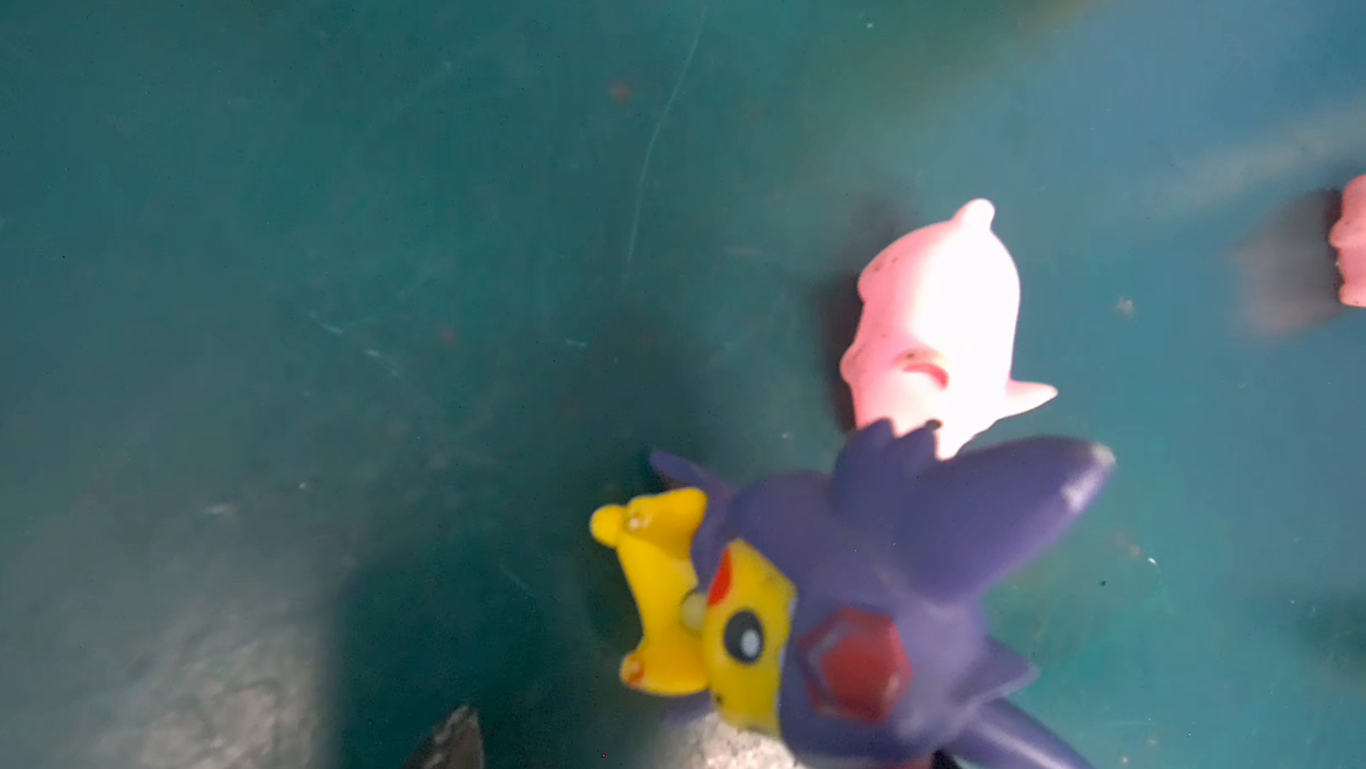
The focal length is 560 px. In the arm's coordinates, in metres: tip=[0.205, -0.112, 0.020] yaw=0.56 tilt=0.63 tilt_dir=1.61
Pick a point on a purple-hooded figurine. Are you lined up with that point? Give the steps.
Purple-hooded figurine: pixel (841, 651)
Going straight down, the gripper lands at: (647, 699)
Error right in the image ≈ 0.004 m
Error up in the image ≈ 0.025 m
Image right, in the arm's axes = (cos(yaw), sin(yaw)) = (cos(0.56), sin(0.56)) = (0.847, 0.531)
Image up, in the arm's axes = (-sin(yaw), cos(yaw)) = (-0.531, 0.847)
Move = error right · image right + error up · image up = 0.004 · (0.847, 0.531) + 0.025 · (-0.531, 0.847) = (-0.010, 0.023) m
Goal = tip + move = (0.205, -0.112) + (-0.010, 0.023) = (0.195, -0.089) m
Distance to move = √((-0.010)² + 0.023²) = 0.025 m
Lined up (within 0.02 m)? 0.025 ≥ 0.02, so no
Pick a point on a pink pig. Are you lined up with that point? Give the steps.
Pink pig: pixel (925, 364)
Going straight down, the gripper lands at: (647, 699)
Error right in the image ≈ 0.045 m
Error up in the image ≈ 0.057 m
Image right, in the arm's axes = (cos(yaw), sin(yaw)) = (cos(0.56), sin(0.56)) = (0.847, 0.531)
Image up, in the arm's axes = (-sin(yaw), cos(yaw)) = (-0.531, 0.847)
Move = error right · image right + error up · image up = 0.045 · (0.847, 0.531) + 0.057 · (-0.531, 0.847) = (0.008, 0.072) m
Goal = tip + move = (0.205, -0.112) + (0.008, 0.072) = (0.213, -0.040) m
Distance to move = √(0.008² + 0.072²) = 0.072 m
Lined up (within 0.02 m)? 0.072 ≥ 0.02, so no
